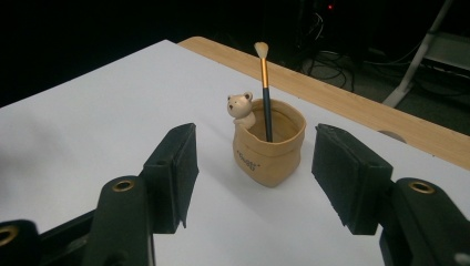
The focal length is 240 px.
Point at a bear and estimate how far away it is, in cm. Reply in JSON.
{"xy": [238, 104], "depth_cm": 24.9}
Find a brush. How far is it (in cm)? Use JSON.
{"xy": [262, 47], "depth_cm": 28.1}
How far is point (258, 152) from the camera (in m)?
0.25
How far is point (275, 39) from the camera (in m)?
1.68
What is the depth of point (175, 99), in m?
0.43
